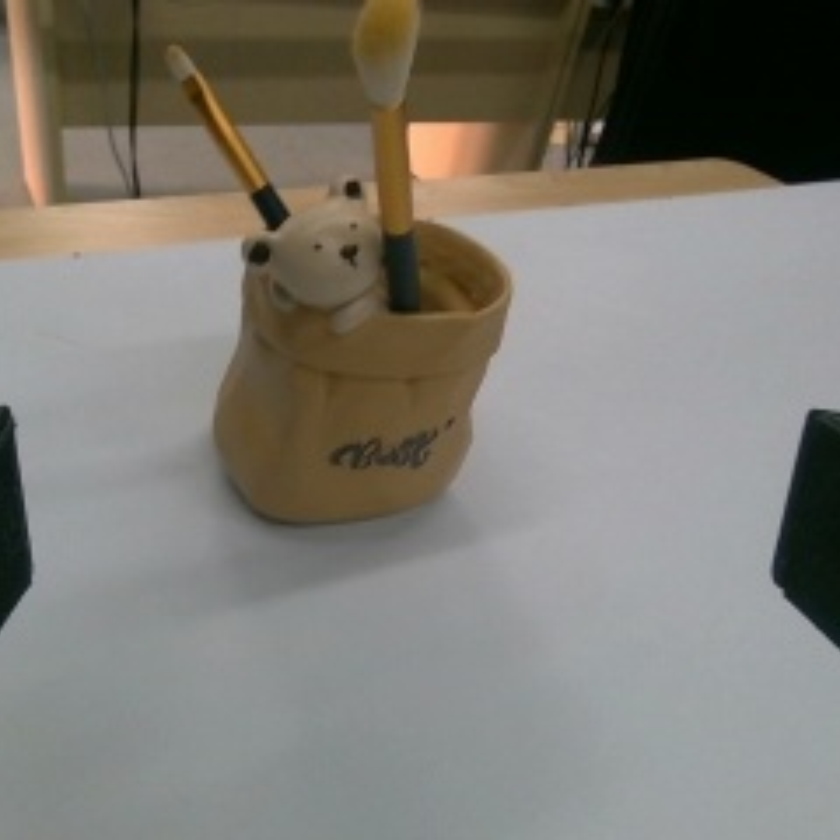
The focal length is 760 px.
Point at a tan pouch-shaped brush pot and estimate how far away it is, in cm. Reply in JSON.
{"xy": [344, 407], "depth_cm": 21.0}
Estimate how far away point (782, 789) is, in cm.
19.1
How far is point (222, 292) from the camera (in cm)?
34.6
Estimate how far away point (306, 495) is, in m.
0.227
